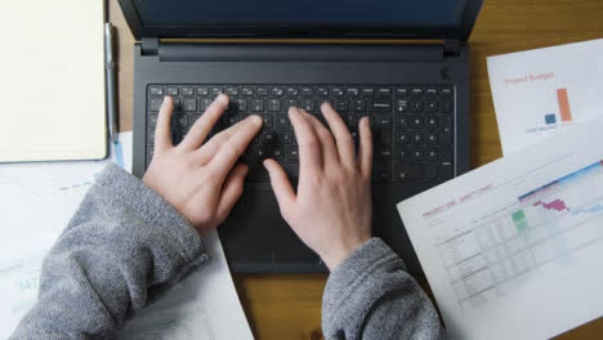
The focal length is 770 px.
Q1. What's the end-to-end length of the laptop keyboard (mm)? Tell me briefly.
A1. 343 mm end to end.

